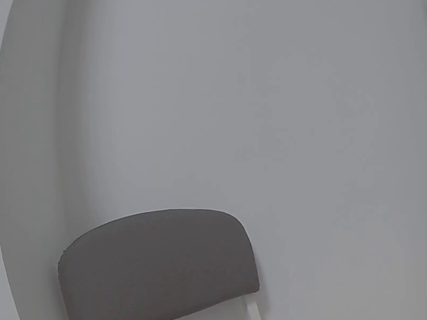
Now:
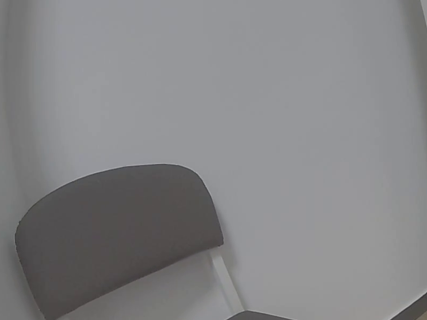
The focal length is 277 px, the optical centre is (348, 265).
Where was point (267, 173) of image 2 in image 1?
[305, 225]
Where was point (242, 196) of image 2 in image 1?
[279, 245]
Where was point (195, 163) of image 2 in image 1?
[237, 211]
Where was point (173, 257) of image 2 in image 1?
[210, 302]
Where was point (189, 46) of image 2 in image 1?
[238, 96]
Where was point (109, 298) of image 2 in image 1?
out of view
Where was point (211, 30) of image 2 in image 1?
[260, 82]
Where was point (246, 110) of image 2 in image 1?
[289, 163]
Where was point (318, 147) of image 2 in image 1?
[354, 201]
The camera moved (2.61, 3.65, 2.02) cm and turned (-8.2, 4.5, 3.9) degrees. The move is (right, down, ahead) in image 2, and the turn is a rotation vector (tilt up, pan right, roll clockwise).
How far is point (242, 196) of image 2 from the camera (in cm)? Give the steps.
Same point in image 1: (279, 245)
Lens distortion: too large to triangulate
Estimated depth ≈ 63.9 cm
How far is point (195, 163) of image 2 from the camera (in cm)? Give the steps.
Same point in image 1: (237, 211)
Lens distortion: too large to triangulate
Estimated depth ≈ 55.2 cm
